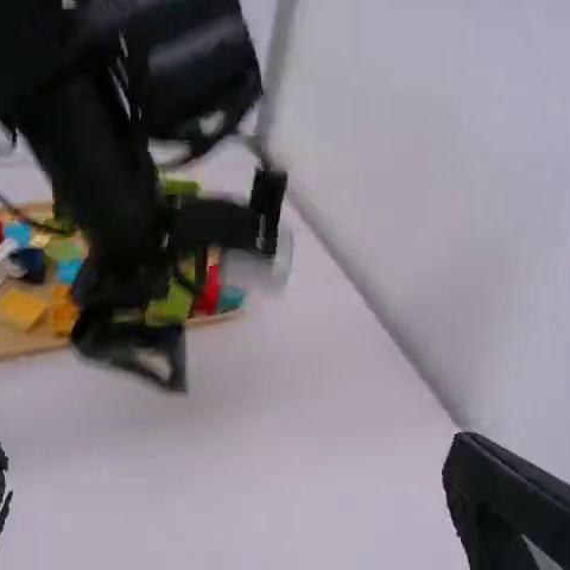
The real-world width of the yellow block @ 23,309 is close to 5.4cm.
